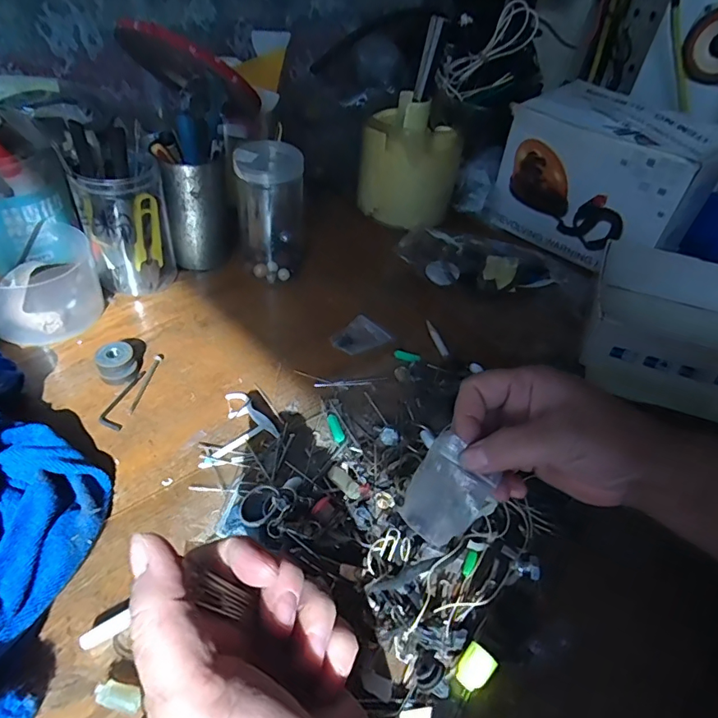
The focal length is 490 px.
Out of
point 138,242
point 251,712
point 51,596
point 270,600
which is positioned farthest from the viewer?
point 138,242

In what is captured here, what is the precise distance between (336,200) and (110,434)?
0.402m

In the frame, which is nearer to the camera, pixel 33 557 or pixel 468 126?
pixel 33 557

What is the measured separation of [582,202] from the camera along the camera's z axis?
0.542m

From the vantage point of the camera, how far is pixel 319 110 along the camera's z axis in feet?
2.176

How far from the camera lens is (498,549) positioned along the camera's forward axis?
0.314 meters

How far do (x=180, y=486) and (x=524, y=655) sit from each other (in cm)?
23.7

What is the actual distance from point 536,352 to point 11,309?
1.499 feet

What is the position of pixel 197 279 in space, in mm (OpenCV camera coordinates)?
(-170, -84, 513)

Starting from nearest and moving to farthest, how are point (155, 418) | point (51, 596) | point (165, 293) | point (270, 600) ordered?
1. point (270, 600)
2. point (51, 596)
3. point (155, 418)
4. point (165, 293)

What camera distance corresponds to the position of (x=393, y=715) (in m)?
0.245

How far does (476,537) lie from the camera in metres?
0.314

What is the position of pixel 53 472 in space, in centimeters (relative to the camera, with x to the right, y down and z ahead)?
(-19.7, 7.4, 31.5)

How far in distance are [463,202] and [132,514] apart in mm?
509

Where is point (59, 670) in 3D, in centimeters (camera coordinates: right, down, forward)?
(-15.6, 16.3, 25.4)

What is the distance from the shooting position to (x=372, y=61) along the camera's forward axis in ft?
2.193

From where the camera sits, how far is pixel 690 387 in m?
0.427

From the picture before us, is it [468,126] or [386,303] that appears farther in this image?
[468,126]

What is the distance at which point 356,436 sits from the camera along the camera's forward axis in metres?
0.377

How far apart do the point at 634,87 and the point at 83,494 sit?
83.6 cm

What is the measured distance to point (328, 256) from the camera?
56.1 centimetres

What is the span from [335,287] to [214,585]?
0.378 m

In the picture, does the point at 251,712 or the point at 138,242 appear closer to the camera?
the point at 251,712
